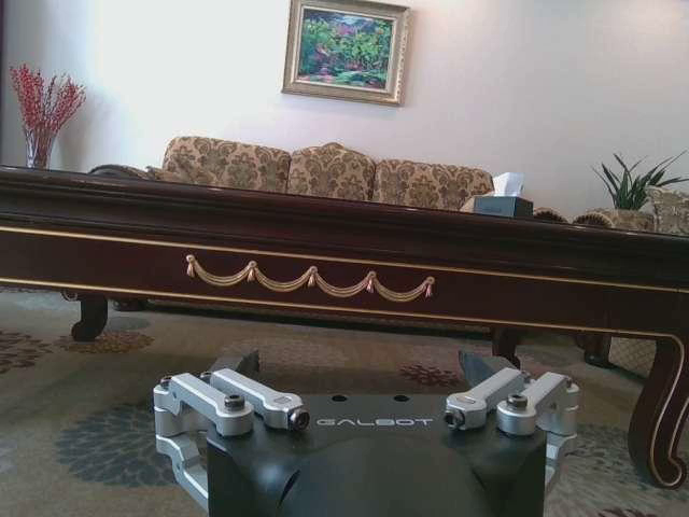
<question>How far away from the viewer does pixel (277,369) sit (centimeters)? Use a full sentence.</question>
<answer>Along the camera's viewing axis, pixel (277,369) is 134cm out.</answer>
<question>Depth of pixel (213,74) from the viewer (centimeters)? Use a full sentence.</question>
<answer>The range from the camera to pixel (213,74) is 278cm.</answer>
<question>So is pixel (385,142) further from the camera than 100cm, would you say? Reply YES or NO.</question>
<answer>YES</answer>
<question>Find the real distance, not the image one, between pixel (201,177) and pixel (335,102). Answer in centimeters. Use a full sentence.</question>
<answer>The distance from pixel (201,177) to pixel (335,102) is 118cm.</answer>
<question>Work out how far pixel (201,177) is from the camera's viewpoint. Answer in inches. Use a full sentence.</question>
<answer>The z-distance from the camera to pixel (201,177) is 83in.</answer>
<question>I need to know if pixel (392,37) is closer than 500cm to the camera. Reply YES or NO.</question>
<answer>YES</answer>
